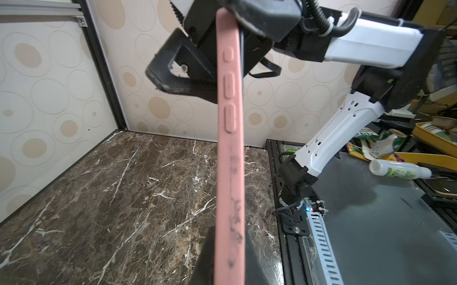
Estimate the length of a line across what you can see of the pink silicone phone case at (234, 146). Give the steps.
Physical size ≈ 1.1 cm
Edge pixels: (218, 146), (244, 146)
Size in the image = 244 - 218 = 26 px
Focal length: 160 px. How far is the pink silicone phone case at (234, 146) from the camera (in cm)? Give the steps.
Distance from the camera = focal length * physical size / size in the image = 160 * 1.1 / 26 = 6.8 cm
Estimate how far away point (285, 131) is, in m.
0.73
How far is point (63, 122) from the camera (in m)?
0.56
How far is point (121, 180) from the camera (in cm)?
53.3
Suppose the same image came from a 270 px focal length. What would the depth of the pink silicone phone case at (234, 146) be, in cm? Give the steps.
Distance from the camera = focal length * physical size / size in the image = 270 * 1.1 / 26 = 11.4 cm
